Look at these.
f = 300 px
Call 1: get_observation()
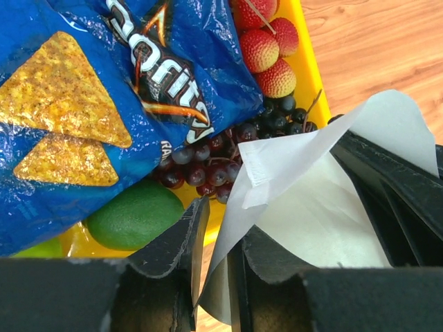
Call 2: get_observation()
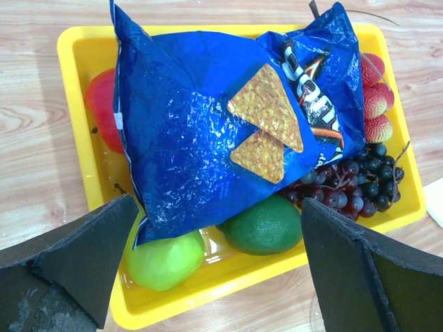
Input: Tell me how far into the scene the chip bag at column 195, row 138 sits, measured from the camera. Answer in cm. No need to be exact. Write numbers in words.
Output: twenty-one centimetres
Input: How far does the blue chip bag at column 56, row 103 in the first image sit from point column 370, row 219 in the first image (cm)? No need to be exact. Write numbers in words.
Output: eighteen centimetres
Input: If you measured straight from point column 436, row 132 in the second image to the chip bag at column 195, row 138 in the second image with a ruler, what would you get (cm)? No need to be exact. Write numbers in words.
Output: forty-seven centimetres
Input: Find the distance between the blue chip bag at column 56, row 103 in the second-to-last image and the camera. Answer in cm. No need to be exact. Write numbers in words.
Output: seventeen centimetres
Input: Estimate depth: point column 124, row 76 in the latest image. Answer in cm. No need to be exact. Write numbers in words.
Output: twenty centimetres
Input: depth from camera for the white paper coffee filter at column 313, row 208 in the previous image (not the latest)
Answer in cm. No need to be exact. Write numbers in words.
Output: fifteen centimetres
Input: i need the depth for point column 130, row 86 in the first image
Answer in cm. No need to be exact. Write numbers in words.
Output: twenty centimetres
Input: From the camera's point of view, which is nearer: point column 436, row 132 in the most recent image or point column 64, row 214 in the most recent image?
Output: point column 64, row 214 in the most recent image
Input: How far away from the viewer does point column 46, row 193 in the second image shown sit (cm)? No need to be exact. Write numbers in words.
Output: twenty-seven centimetres
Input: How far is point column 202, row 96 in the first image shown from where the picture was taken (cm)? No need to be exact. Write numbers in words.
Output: twenty-three centimetres
